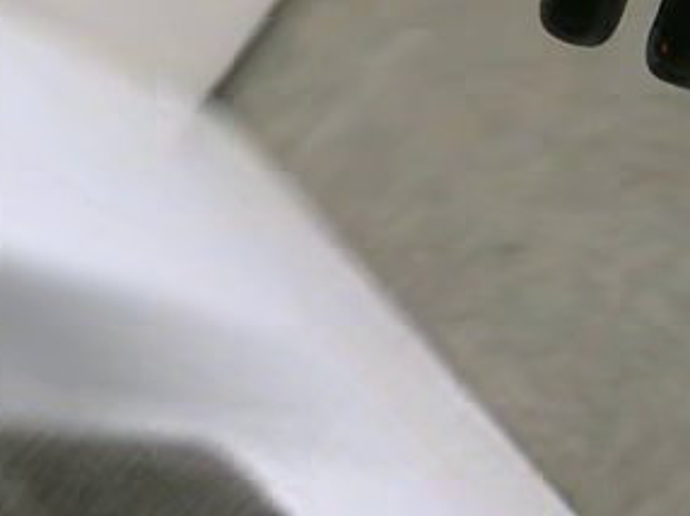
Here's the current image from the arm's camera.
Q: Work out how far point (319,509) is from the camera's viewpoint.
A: 44.3 cm.
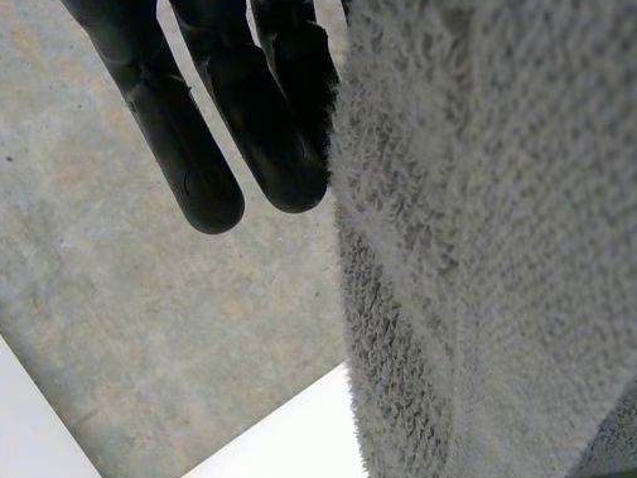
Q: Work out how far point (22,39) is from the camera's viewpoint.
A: 65.5 cm.
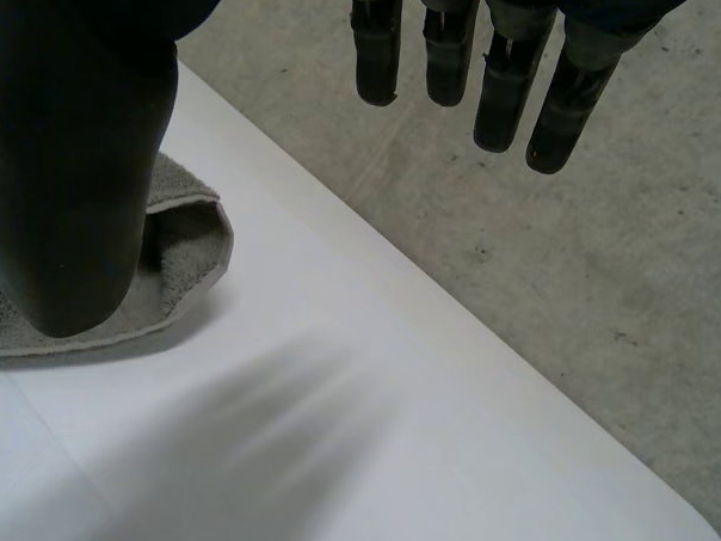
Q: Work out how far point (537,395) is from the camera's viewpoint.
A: 56.9 cm.
